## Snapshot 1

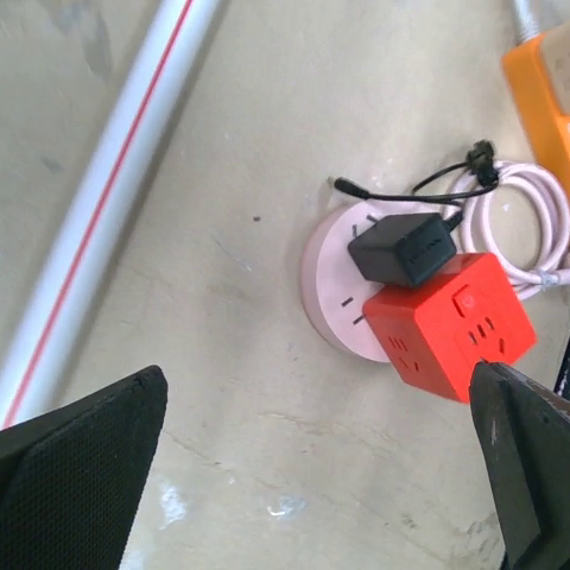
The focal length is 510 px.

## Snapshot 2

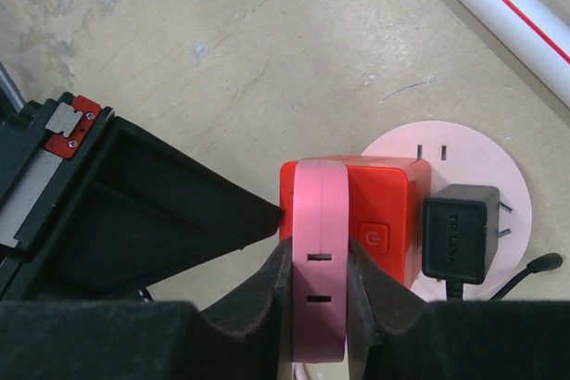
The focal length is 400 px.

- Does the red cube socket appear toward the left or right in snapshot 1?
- Right
